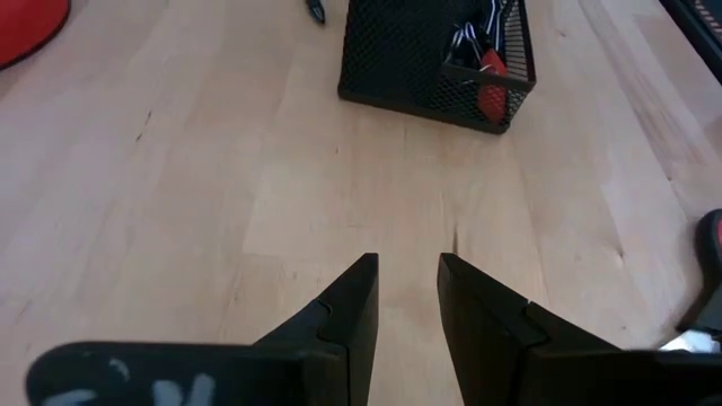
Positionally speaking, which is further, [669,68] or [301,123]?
[669,68]

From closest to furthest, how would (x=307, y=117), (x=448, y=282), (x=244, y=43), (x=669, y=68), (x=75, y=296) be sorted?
(x=448, y=282) < (x=75, y=296) < (x=307, y=117) < (x=244, y=43) < (x=669, y=68)

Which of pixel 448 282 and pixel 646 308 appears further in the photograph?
pixel 646 308

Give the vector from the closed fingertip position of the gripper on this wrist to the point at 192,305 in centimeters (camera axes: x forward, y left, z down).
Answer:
(2.9, 7.6, 1.9)

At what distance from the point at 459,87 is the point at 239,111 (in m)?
0.124

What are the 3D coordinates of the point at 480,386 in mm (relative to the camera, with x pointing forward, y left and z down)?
(70, -22, 35)

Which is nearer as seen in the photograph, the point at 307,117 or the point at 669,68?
the point at 307,117

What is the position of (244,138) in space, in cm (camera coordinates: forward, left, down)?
(19.3, 6.4, -3.6)

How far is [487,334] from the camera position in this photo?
6.6 cm

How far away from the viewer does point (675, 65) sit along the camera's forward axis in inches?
11.84

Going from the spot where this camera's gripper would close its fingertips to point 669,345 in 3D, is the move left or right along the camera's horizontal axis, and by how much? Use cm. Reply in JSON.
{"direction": "right", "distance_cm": 11.9}

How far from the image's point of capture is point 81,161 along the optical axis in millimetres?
169

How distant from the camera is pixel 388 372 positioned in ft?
0.443

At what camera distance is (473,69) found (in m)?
0.197

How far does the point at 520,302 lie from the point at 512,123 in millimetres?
186

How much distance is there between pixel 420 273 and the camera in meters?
0.161

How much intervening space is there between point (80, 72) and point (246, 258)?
15.5 centimetres

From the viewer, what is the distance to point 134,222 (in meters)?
0.155

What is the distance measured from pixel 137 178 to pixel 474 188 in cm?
16.7

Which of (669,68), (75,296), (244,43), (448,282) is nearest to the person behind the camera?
(448,282)

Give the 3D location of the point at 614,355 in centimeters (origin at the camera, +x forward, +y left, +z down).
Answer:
(3.7, -2.5, 1.5)

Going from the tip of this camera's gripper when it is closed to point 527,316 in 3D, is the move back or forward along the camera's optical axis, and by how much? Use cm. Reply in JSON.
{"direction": "back", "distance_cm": 4.3}

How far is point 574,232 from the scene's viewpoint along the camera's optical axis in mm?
187

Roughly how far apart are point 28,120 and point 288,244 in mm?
146

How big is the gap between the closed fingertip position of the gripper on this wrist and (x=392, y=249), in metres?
0.058

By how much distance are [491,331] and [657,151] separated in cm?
24.6

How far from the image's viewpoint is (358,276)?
86 mm
